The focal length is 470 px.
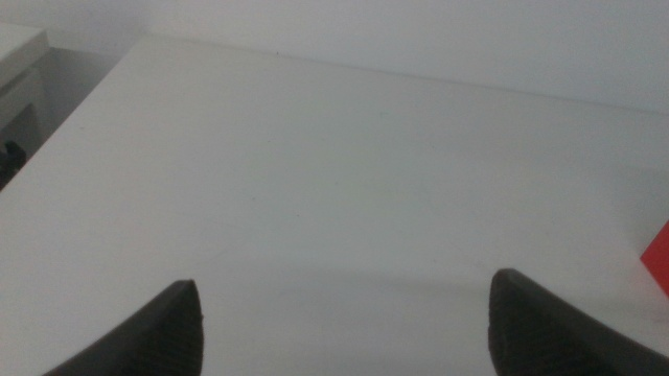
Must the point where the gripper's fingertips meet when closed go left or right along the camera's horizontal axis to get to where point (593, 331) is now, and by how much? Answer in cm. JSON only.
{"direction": "right", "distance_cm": 4.1}

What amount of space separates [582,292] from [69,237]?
0.35m

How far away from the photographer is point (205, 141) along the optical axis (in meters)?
0.42

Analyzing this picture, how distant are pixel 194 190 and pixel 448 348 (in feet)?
0.71

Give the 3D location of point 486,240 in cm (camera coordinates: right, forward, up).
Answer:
(11.5, 37.0, -3.9)

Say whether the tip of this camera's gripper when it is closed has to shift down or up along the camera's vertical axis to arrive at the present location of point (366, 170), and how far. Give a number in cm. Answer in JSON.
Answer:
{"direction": "up", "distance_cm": 4.6}

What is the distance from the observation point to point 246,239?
329 mm

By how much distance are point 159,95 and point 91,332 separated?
0.956 feet

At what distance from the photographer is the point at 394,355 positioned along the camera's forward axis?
10.60 inches

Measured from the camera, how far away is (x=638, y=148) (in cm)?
55.2

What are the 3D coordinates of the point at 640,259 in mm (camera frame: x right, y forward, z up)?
(238, 377, -55)

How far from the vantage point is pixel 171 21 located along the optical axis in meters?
0.59

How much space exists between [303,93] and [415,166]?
6.80 inches

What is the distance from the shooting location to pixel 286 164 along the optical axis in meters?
0.41

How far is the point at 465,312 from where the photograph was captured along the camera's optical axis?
304 millimetres

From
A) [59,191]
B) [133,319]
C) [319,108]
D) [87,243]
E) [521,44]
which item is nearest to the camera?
[133,319]

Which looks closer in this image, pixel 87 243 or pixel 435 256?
pixel 87 243

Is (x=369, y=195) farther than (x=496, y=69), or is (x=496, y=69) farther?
(x=496, y=69)

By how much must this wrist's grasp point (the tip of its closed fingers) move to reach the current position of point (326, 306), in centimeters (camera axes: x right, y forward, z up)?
(-1.2, 17.2, -4.3)

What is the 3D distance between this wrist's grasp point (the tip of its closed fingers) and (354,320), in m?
0.17

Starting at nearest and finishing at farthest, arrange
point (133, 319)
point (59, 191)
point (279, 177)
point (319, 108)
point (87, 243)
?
point (133, 319)
point (87, 243)
point (59, 191)
point (279, 177)
point (319, 108)

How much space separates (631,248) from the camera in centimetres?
38.8

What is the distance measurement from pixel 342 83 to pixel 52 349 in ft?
1.41

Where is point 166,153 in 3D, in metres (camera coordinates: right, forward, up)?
(-0.146, 0.399, 0.032)

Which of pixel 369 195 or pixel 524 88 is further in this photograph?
pixel 524 88

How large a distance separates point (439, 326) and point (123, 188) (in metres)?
0.25

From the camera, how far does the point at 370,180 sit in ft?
1.35
